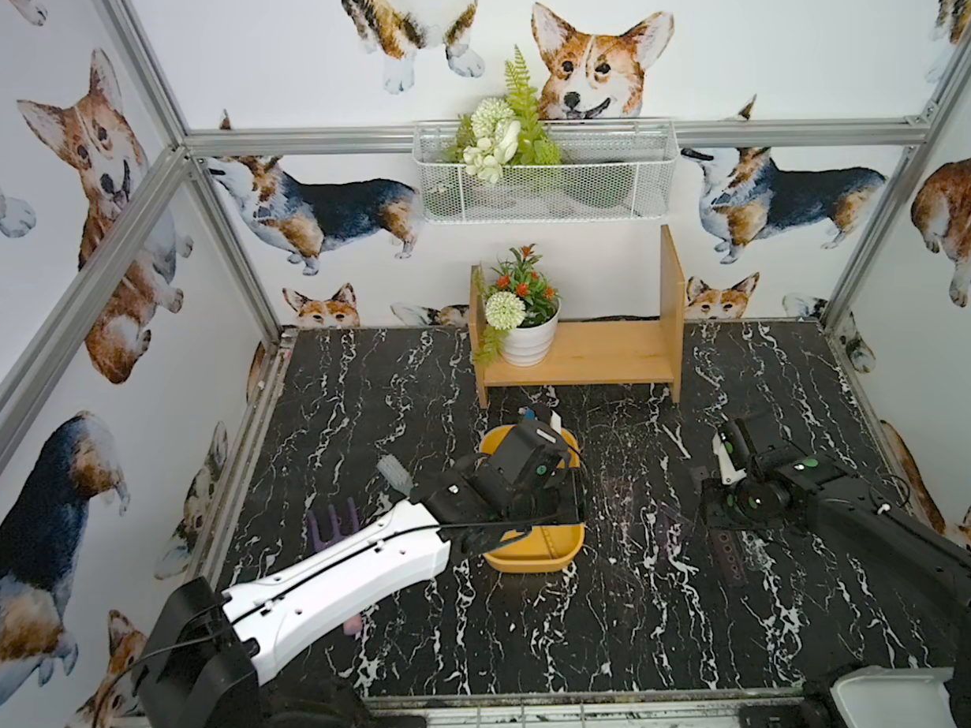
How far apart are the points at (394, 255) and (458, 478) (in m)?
0.67
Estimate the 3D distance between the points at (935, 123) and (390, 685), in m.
1.17
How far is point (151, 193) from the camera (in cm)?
84.0
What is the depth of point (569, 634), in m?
0.85
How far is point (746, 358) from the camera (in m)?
1.19
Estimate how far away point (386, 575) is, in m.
0.50
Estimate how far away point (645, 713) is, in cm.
78.6
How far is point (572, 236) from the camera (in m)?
1.11
